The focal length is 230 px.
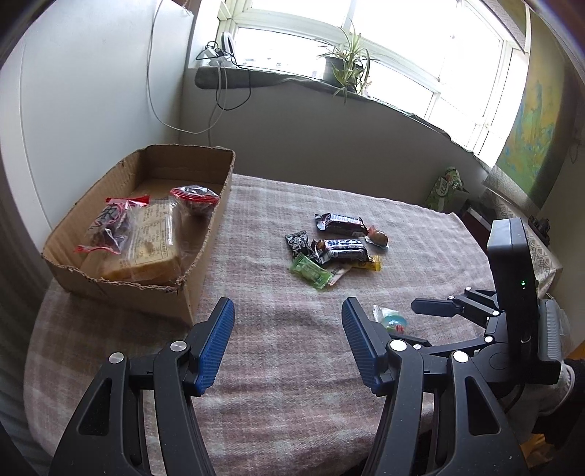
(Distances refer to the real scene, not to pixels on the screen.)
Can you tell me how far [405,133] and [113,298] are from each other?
3.230 feet

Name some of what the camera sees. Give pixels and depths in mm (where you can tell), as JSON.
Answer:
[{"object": "clear-wrapped yellow cake block", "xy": [153, 241]}, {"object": "red-trimmed dark snack bag", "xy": [109, 229], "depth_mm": 153}, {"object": "plaid tablecloth", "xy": [274, 366], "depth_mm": 167}]

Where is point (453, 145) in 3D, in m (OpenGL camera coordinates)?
(0.775, 0.455, -0.773)

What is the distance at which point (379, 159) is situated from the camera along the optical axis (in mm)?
806

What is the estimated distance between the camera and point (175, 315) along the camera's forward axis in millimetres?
157

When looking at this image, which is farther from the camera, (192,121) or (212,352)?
(192,121)

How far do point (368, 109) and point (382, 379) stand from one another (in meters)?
0.840

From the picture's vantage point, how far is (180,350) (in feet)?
0.232

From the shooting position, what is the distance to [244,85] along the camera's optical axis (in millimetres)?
577

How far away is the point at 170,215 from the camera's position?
0.206 metres

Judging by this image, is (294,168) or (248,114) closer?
(248,114)

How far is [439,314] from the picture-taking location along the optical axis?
192 mm

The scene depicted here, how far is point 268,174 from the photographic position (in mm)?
799

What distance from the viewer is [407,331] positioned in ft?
0.713

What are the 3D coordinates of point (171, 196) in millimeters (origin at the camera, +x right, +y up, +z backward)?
(-127, 50, -218)

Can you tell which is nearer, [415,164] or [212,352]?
[212,352]

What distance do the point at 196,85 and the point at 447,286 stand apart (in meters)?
0.833

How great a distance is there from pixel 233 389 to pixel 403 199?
3.457 feet
